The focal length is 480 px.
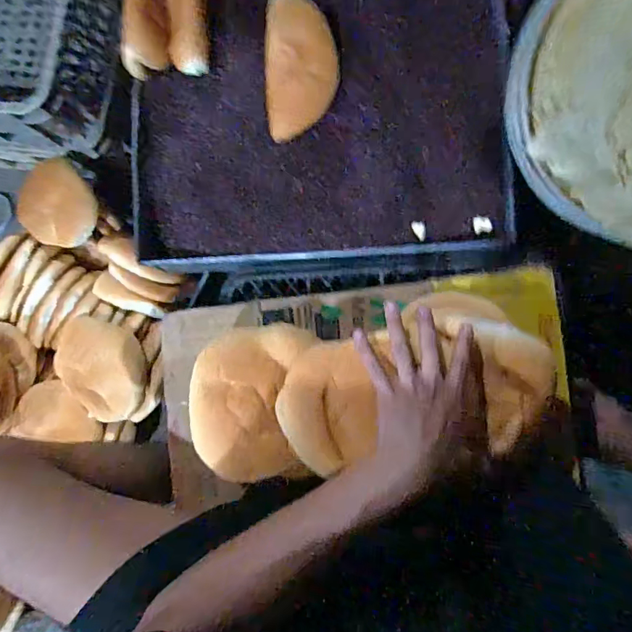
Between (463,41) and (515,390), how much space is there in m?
0.455

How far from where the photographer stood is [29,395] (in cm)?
85.0

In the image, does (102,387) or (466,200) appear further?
(102,387)

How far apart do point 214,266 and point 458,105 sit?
1.203ft

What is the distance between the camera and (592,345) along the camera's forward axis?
1.631 feet

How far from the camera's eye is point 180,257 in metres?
0.641

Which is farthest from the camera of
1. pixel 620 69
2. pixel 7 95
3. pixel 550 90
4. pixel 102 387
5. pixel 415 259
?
pixel 7 95

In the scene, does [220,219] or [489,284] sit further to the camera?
[220,219]

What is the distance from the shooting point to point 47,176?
2.752 ft

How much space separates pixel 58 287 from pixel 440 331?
72.0 cm

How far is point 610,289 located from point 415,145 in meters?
0.282

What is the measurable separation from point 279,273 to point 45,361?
0.520 m

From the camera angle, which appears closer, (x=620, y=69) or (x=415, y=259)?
(x=620, y=69)

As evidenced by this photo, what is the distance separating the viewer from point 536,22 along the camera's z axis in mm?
509

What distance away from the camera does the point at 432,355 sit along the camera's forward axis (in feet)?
1.452

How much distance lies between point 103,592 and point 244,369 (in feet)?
0.771

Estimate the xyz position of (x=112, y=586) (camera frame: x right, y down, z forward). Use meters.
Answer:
(-0.184, 0.245, 0.432)

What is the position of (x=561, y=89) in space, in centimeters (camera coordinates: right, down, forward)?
(24.9, -22.9, 48.9)

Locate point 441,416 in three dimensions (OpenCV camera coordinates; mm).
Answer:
(106, 86, 406)

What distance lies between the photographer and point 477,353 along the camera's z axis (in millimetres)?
466

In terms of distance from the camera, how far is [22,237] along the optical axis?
3.011ft

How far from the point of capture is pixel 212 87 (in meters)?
0.644

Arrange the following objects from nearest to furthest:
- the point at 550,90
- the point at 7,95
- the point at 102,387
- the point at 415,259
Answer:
the point at 550,90
the point at 415,259
the point at 102,387
the point at 7,95
